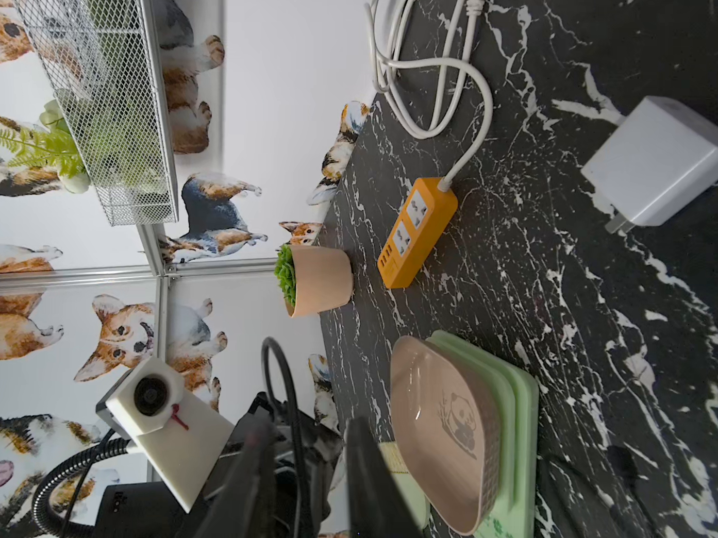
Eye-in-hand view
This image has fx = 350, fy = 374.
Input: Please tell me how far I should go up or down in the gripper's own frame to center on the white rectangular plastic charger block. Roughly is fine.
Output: up 0.04 metres
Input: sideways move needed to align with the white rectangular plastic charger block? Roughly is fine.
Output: right 0.19 metres
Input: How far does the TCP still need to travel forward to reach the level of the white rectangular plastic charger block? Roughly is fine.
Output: around 0.13 metres
